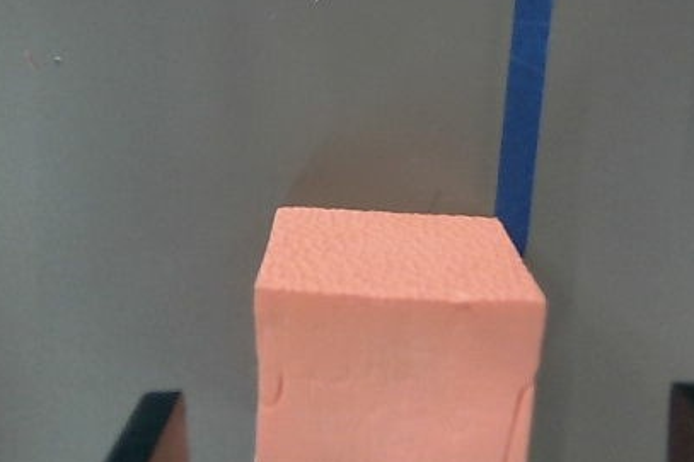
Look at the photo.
How far must I translate sideways so my jaws align with the orange block located at [403, 321], in centimetres? Just the number. Positive means left.
0.4
What's the gripper-frame vertical offset between the gripper's line and the orange block located at [403, 321], in centimetres? Just the number. Count down as positive.
-1.8
